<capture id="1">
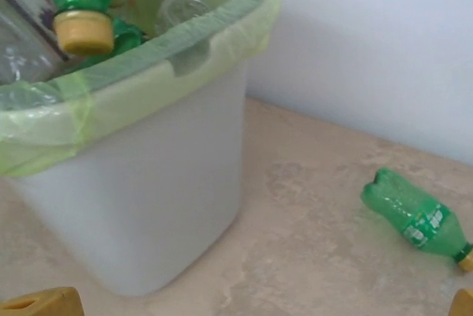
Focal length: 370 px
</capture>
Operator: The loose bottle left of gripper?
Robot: No
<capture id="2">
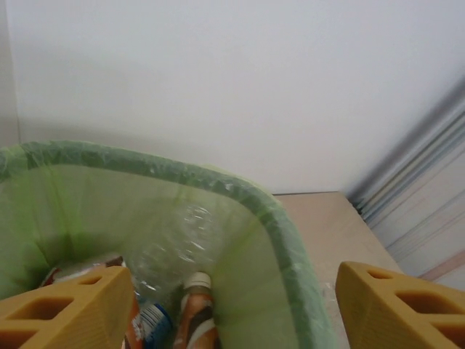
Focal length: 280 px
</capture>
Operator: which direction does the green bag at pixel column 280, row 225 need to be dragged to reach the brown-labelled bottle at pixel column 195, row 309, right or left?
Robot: left
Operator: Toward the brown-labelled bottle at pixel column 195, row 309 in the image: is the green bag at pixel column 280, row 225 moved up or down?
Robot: down
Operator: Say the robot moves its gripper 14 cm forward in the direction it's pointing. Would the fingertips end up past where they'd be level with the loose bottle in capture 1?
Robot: No
